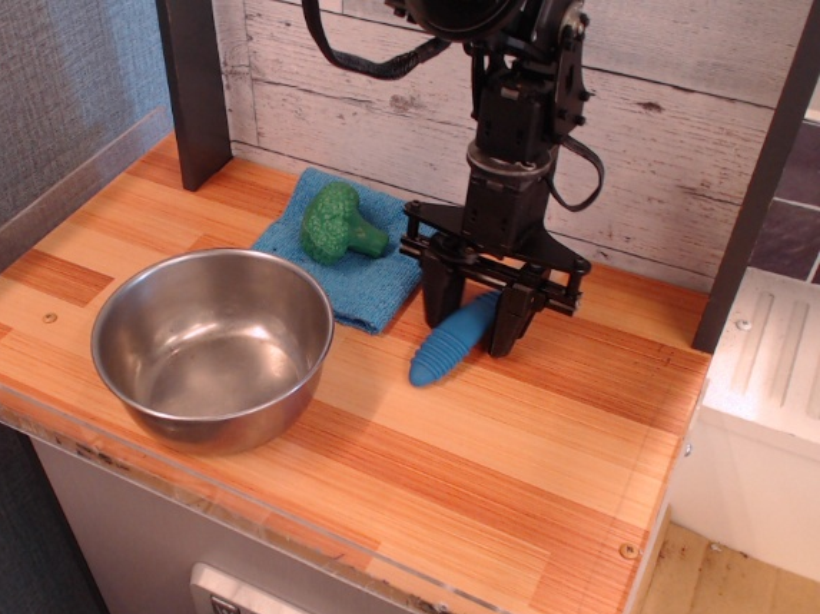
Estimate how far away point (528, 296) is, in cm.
43.8
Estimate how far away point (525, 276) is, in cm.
44.4
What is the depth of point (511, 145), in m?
0.406
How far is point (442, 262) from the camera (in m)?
0.457
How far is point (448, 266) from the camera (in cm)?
46.1
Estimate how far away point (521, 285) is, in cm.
43.9
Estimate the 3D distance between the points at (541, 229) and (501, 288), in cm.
3.7
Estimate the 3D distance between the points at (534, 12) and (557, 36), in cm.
1.9
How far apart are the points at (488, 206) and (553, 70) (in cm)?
7.6
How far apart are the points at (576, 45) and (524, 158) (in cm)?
5.5
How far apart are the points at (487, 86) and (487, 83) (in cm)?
0.2
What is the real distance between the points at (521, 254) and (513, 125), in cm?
6.6
